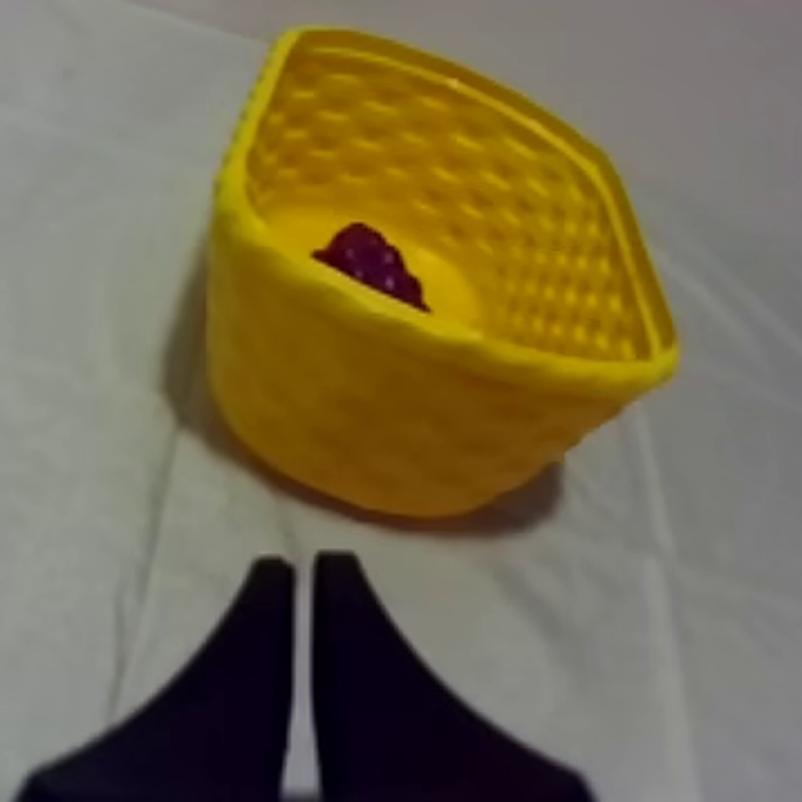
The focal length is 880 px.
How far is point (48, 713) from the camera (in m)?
0.247
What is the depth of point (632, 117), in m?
0.638
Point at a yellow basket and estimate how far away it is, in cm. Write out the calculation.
Location: (411, 408)
Opposite edges: (215, 209), (654, 384)
Size in pixels = √((654 - 215)² + (384 - 209)²) = 473 px
Actual size ≈ 16.0 cm
Depth = focal length · actual size / size in pixels = 880 · 16.0 / 473 = 29.8 cm
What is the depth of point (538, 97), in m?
0.635
